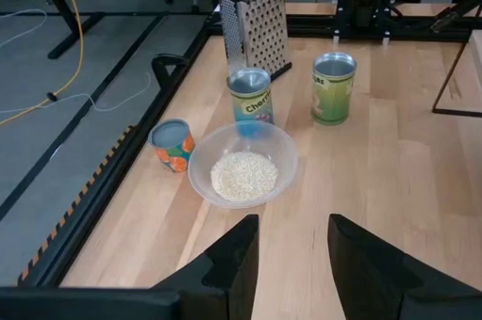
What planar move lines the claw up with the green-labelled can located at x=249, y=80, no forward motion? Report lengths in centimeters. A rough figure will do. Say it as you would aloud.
left three centimetres, then up three centimetres
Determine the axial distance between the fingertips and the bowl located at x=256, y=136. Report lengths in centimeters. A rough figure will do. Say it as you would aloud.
thirty-eight centimetres
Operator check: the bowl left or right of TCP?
left
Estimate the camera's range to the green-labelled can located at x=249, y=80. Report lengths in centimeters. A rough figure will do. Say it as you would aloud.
forty-eight centimetres
